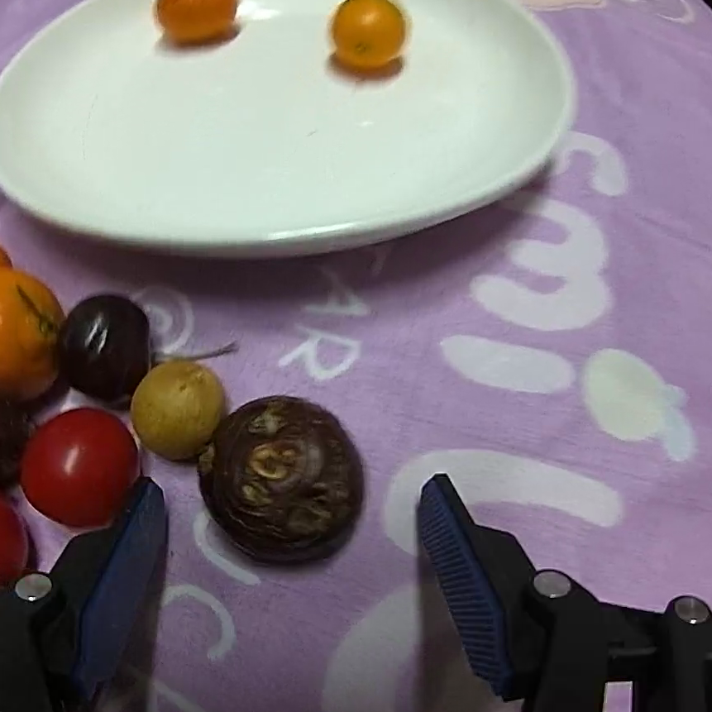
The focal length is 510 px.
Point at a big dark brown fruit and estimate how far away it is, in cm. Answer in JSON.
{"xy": [280, 479], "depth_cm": 11.1}
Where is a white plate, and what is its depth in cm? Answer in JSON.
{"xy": [270, 164], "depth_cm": 17.7}
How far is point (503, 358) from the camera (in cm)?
14.2
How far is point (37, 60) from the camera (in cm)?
19.9
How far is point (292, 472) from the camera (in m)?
0.11
